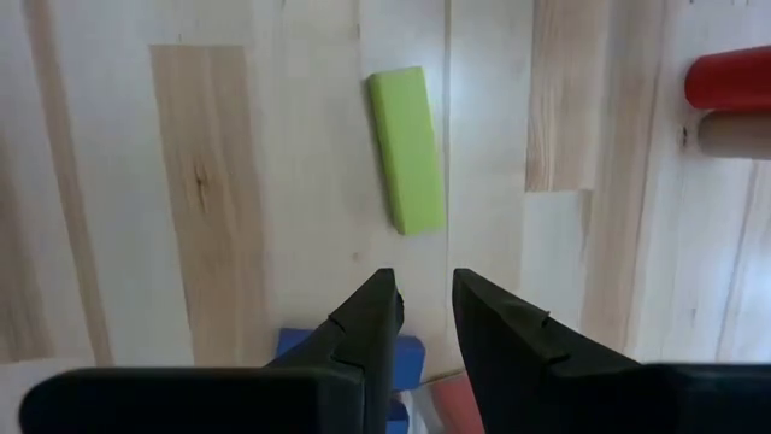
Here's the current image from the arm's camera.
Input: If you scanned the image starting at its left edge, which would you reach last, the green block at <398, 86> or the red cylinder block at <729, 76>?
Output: the red cylinder block
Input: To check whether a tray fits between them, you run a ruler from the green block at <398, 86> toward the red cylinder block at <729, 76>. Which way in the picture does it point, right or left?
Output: right
